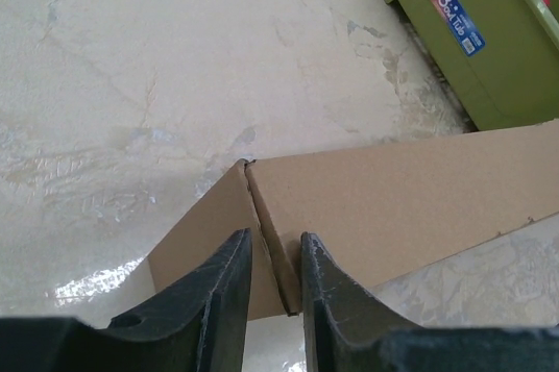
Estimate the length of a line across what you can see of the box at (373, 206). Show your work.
Real size ≈ 6.3 cm
Edges: (365, 147), (384, 281)
Size in the image = √((384 − 365)² + (281 − 147)²) = 135 px
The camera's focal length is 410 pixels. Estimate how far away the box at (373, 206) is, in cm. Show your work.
Depth = focal length × real size / size in the image = 410 × 6.3 / 135 = 19.1 cm
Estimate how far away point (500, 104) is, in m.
0.51
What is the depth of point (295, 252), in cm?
15.1
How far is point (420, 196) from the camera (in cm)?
19.6
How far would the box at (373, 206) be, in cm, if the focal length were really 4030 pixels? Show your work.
Depth = focal length × real size / size in the image = 4030 × 6.3 / 135 = 188.1 cm
